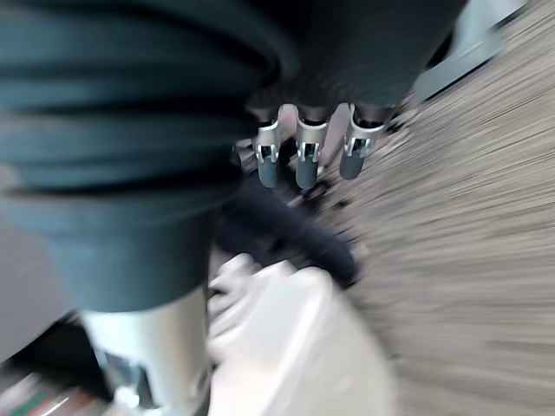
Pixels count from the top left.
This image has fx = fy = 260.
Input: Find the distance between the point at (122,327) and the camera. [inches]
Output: 3 inches.
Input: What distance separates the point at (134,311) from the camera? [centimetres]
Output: 8 centimetres.
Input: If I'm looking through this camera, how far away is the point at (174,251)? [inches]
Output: 3 inches.
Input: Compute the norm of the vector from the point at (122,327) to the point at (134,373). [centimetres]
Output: 2 centimetres.
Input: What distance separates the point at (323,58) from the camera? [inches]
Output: 3 inches.
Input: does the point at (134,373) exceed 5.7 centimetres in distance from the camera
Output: Yes.
